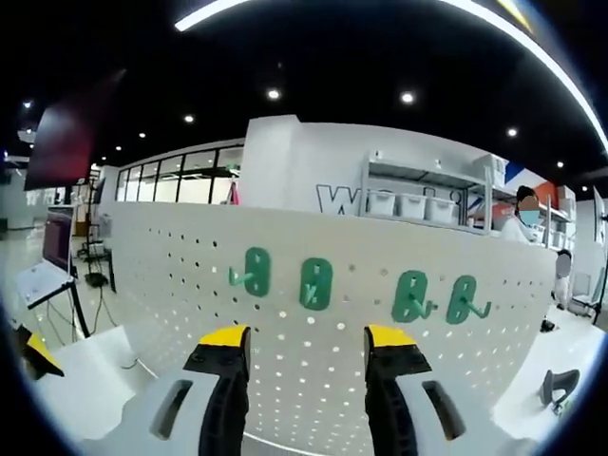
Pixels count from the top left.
> Tell me the distance from the camera to the spot at pixel (x=292, y=168). No need to be exact.
Close to 256 centimetres.
> The spot at pixel (x=253, y=362) is how far from the camera? No need to be exact.
Roughly 18 centimetres.
> At what distance from the camera does the white perforated mounting plate near (x=171, y=285) appear? No need to be exact.
Looks like 21 centimetres.
> Who is nearer to the camera, the spot at pixel (x=335, y=256) or the spot at pixel (x=318, y=151)?
the spot at pixel (x=335, y=256)
> Quick check: how far is the spot at pixel (x=292, y=168) from the white perforated mounting plate near (x=171, y=285)? No need to be exact.
Roughly 254 centimetres.
> Give me the depth of the spot at pixel (x=252, y=193). No need to be exact.
Roughly 254 centimetres.
